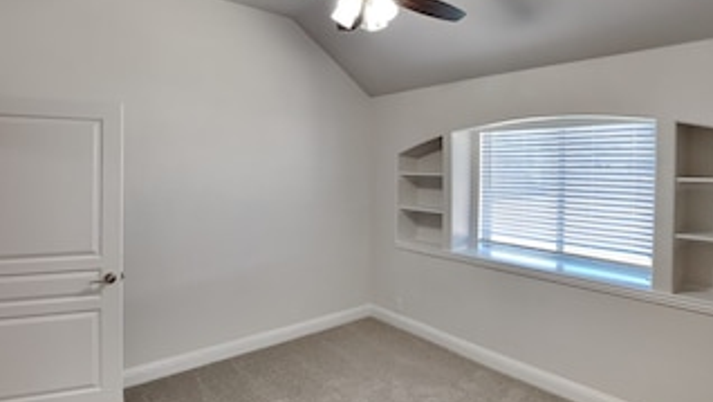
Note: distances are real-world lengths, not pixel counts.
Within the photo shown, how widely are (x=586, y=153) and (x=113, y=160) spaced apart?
3.19 m

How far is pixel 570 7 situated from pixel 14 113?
3.22 m

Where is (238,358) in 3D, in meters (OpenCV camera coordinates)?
(-0.92, 1.29, 4.51)

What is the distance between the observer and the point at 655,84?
3.07 meters

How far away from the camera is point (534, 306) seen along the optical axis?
3843 mm

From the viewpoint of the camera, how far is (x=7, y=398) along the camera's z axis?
334cm

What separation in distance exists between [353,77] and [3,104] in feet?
9.35

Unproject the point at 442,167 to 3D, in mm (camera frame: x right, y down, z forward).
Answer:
(792, -287, 4814)

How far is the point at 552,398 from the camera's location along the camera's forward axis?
140 inches

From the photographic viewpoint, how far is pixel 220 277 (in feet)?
14.8

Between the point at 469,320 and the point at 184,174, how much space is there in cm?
251

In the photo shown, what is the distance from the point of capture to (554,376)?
3655 millimetres

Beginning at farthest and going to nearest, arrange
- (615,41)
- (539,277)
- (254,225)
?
(254,225) > (539,277) > (615,41)

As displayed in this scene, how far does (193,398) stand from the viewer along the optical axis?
148 inches

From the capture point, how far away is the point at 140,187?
13.4ft

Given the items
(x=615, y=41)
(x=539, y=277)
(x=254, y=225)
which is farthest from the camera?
(x=254, y=225)

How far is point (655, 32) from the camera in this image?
2936mm

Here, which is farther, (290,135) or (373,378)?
(290,135)

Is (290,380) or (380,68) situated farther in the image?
(380,68)

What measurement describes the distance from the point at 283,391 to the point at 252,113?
7.29 ft

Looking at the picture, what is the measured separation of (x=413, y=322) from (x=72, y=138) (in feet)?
10.1

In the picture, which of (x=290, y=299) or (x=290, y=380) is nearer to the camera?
(x=290, y=380)

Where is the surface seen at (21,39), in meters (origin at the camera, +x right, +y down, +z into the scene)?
(-2.00, -0.96, 3.61)
